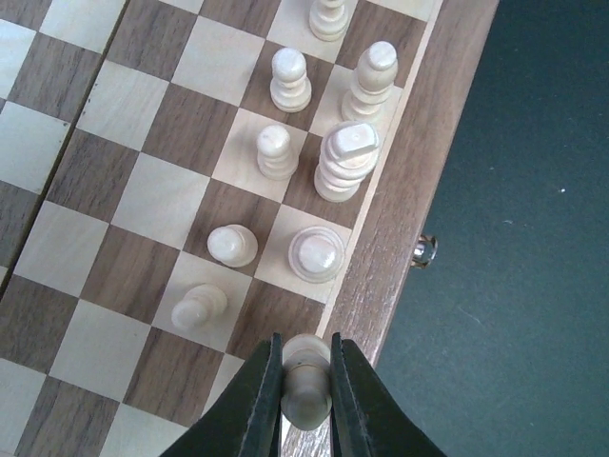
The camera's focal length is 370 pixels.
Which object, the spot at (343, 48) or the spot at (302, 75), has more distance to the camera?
spot at (343, 48)

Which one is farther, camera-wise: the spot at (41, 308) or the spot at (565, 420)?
spot at (565, 420)

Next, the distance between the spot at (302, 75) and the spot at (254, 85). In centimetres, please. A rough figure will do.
3

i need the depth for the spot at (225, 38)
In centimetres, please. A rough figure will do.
15

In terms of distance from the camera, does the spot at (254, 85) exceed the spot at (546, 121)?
no

